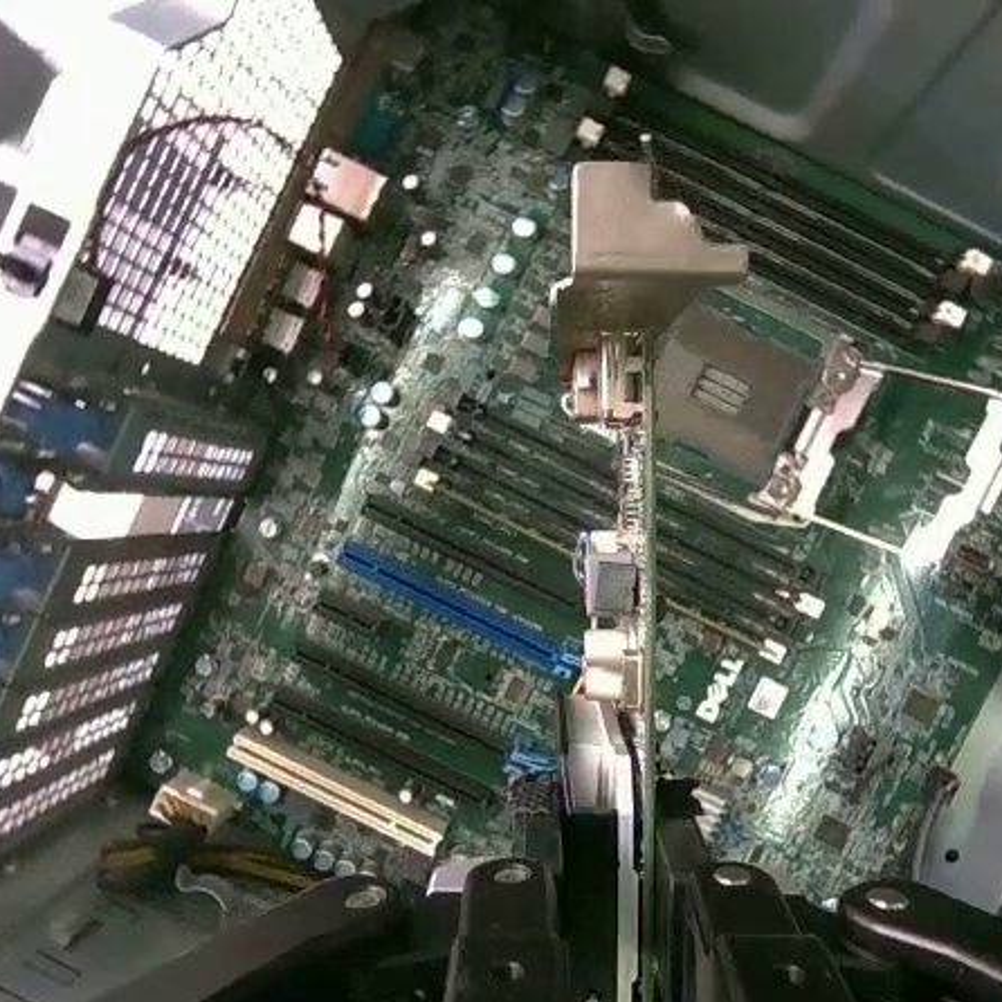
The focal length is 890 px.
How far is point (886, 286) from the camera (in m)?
0.323
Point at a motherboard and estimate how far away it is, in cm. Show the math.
Location: (380, 661)
Edge pixels: (268, 373), (977, 708)
Span in pixels = √((977 - 268)² + (708 - 373)²) = 784 px
Real span ≈ 29.4 cm
Depth = focal length · real span / span in pixels = 890 · 29.4 / 784 = 33.4 cm
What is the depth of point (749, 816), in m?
0.336
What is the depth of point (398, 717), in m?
0.336
